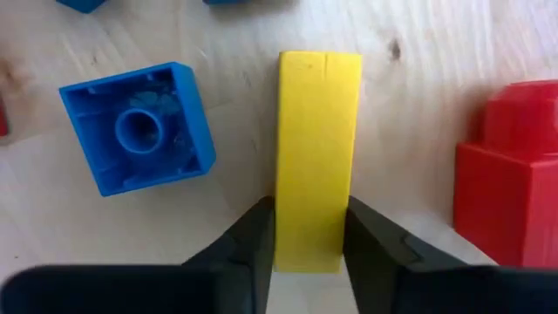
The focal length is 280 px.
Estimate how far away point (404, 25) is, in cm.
9.3
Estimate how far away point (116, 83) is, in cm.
7.2
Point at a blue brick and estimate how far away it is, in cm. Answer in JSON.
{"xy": [139, 126], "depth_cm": 8.2}
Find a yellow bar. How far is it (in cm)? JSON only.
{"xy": [318, 131], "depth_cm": 8.7}
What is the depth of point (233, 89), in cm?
9.5
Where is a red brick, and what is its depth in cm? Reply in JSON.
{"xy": [515, 174], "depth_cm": 8.1}
